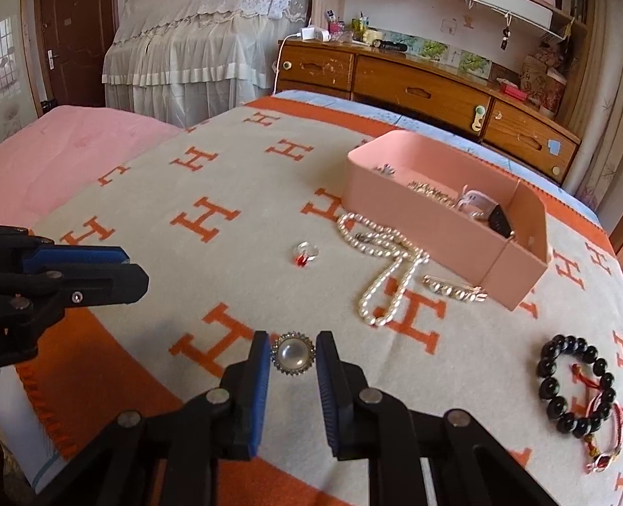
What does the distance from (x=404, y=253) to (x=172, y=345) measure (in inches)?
6.58

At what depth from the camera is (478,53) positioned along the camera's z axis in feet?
3.231

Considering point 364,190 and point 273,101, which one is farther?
point 273,101

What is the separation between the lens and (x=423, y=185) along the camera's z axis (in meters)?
0.278

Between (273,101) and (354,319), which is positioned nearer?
(354,319)

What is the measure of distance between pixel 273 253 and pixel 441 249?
12.4 centimetres

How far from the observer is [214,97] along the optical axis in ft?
3.881

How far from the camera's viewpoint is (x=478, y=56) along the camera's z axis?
39.16 inches

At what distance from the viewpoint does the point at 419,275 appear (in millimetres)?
202

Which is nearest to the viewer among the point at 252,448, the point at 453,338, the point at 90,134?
the point at 252,448

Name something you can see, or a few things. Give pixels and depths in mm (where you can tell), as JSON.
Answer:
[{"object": "pearl necklace", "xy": [392, 252]}, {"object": "black bead bracelet", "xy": [577, 384]}, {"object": "red-stone ring", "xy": [306, 253]}, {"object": "pink box", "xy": [430, 216], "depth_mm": 197}, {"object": "round pearl brooch", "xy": [292, 354], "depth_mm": 118}]

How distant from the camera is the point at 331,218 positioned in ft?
0.782

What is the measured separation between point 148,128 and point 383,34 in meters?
1.226

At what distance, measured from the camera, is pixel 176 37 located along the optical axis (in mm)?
1082

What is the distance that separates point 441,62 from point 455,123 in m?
0.598

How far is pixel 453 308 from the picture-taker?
0.600 ft

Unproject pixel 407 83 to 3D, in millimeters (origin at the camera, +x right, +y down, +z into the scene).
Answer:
(338, -580, 848)

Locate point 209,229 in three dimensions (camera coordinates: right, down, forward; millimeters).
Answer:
(-79, -19, 220)
